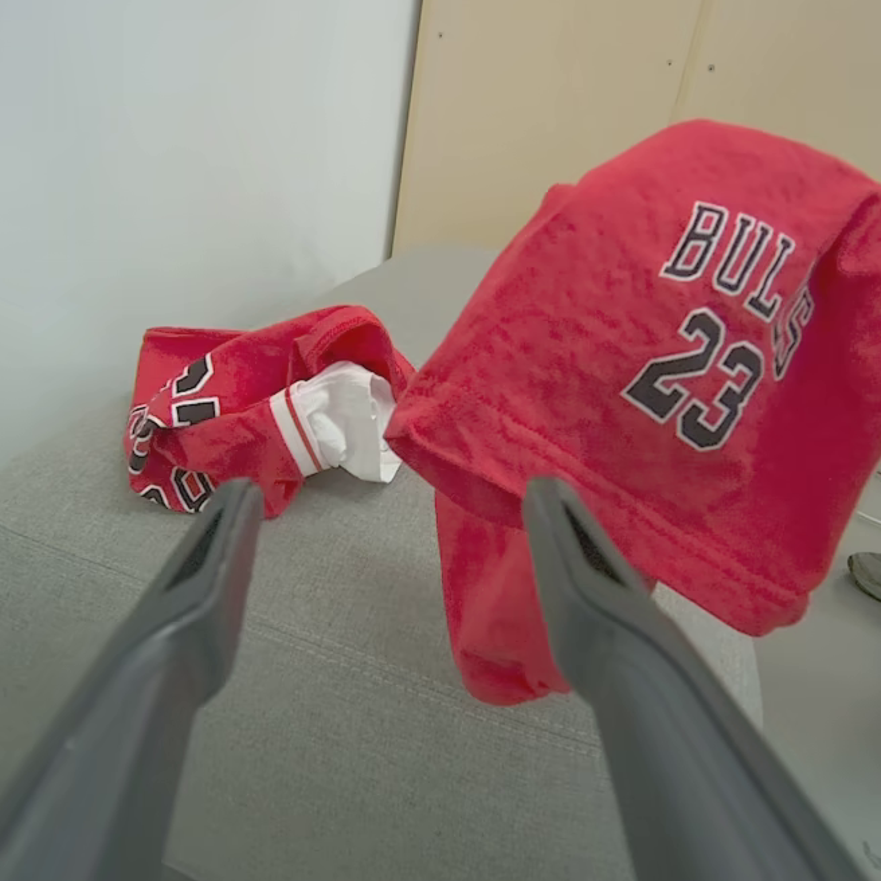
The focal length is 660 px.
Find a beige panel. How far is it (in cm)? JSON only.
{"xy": [566, 69], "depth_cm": 132.3}
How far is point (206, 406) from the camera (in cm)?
40.1
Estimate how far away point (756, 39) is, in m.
1.281
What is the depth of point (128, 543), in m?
0.413
